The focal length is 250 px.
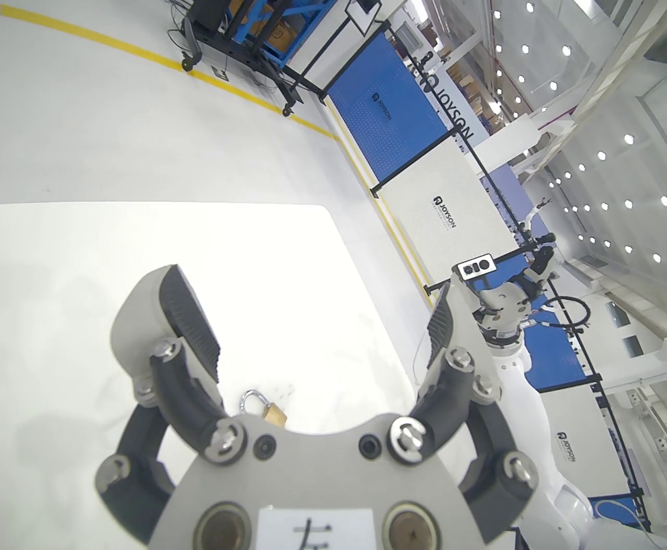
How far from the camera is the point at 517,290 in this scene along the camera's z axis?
1.163ft

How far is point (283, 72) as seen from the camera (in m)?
2.669

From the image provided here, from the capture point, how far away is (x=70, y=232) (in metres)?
0.259

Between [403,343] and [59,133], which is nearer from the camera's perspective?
[59,133]

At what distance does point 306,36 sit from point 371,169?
4.975 ft

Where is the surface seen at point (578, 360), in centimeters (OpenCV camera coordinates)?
(255.9, 85.4, 232.7)

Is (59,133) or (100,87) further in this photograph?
(100,87)

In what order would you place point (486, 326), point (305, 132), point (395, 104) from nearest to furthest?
1. point (486, 326)
2. point (305, 132)
3. point (395, 104)

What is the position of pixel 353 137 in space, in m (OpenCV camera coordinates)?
(0.382, -1.771, 3.169)

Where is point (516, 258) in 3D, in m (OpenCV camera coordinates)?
(1.984, -0.173, 2.501)

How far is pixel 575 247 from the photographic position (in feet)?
17.274

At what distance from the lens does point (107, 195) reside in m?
0.919

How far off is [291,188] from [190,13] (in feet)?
4.240

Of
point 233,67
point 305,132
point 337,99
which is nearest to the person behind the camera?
point 233,67

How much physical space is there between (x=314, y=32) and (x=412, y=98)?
123.8cm

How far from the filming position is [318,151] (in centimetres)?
251.6

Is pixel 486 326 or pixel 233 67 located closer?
pixel 486 326

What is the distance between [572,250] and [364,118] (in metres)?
5.775

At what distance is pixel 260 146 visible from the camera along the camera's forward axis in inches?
70.96

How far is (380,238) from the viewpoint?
283.4 centimetres

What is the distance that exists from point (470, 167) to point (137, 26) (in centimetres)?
296.3

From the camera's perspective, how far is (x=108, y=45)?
116.8 cm

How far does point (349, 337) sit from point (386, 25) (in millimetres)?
3592
